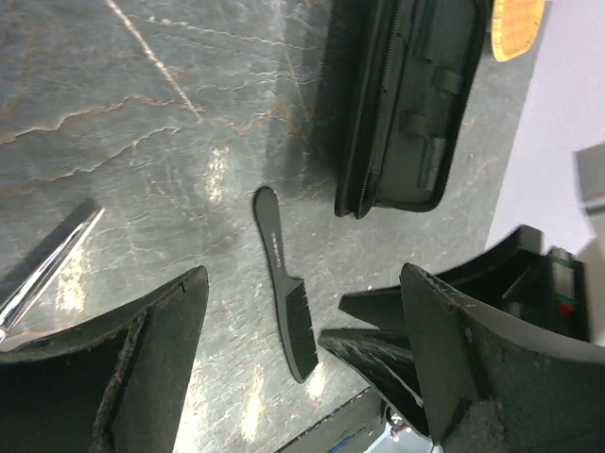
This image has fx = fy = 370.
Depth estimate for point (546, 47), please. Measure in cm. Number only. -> 71.2
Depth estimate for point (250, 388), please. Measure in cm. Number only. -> 30.1
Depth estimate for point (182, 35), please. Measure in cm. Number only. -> 18.4
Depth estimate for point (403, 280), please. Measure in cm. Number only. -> 14.8
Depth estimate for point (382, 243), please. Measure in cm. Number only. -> 40.8
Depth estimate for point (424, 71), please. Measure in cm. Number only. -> 34.7
